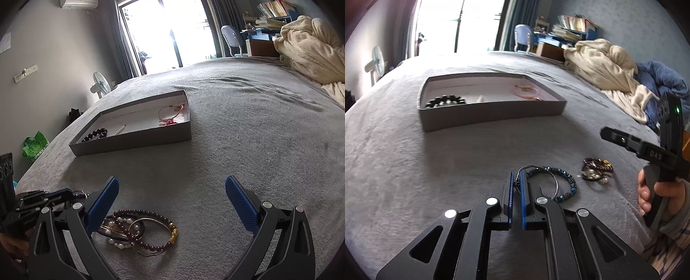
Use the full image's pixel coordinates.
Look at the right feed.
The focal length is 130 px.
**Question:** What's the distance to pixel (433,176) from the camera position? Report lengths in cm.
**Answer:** The camera is 11.4 cm from pixel (433,176).

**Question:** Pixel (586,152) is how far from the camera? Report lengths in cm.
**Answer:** About 20.6 cm from the camera.

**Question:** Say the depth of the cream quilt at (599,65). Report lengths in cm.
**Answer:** 76.8 cm.

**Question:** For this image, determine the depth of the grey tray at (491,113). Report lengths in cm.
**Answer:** Approximately 20.2 cm.

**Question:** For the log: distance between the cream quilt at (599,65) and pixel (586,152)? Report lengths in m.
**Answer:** 0.979 m or so.

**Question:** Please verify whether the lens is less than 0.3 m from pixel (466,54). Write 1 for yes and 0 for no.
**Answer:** 0

